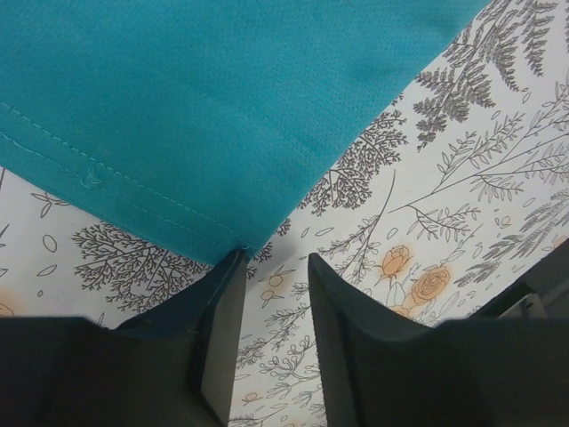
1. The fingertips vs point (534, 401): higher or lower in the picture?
Higher.
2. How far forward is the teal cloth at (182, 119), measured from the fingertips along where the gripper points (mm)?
Roughly 19 millimetres.
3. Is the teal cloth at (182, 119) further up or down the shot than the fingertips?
Up.
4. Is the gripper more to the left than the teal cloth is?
No.
